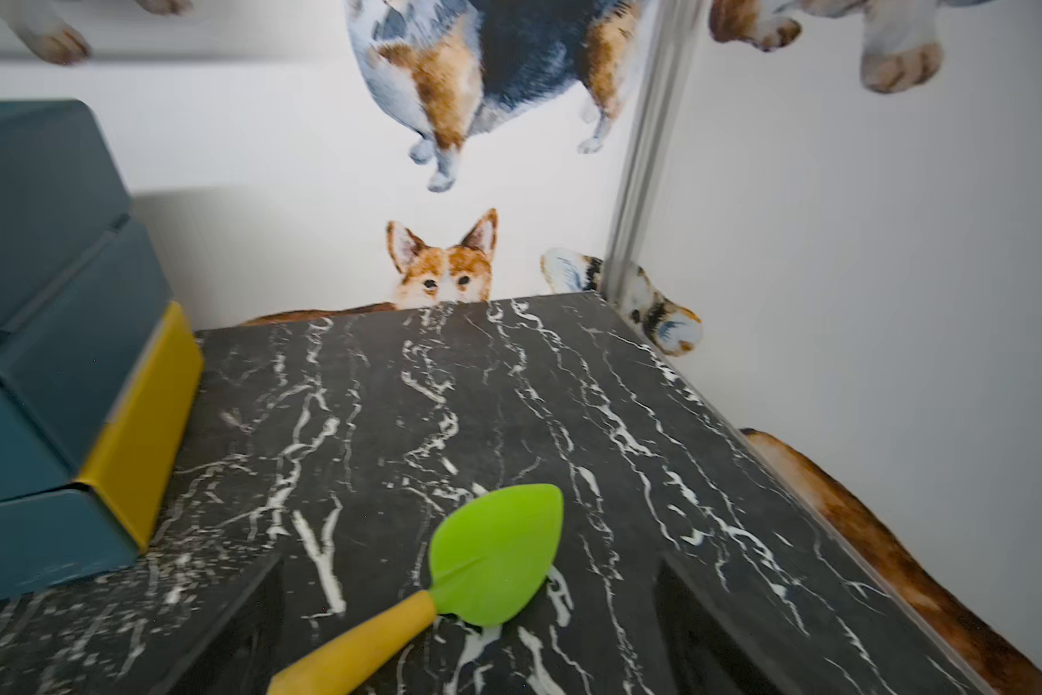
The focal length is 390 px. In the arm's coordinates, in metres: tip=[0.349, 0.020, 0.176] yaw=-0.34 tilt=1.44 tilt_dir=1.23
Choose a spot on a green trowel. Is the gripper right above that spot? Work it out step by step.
Green trowel: pixel (498, 553)
Spot straight below the gripper: below the image
Error right in the image ≈ 0.013 m
Error up in the image ≈ 0.092 m
Image right, in the arm's axes = (cos(yaw), sin(yaw)) = (cos(-0.34), sin(-0.34)) = (0.943, -0.333)
Image up, in the arm's axes = (-sin(yaw), cos(yaw)) = (0.333, 0.943)
Move = error right × image right + error up × image up = 0.013 × (0.943, -0.333) + 0.092 × (0.333, 0.943) = (0.043, 0.082) m
New position = tip + move = (0.349, 0.020) + (0.043, 0.082) = (0.392, 0.102) m
Distance to move = √(0.043² + 0.082²) = 0.093 m
Lined up (within 0.02 m)? 0.093 ≥ 0.02, so no
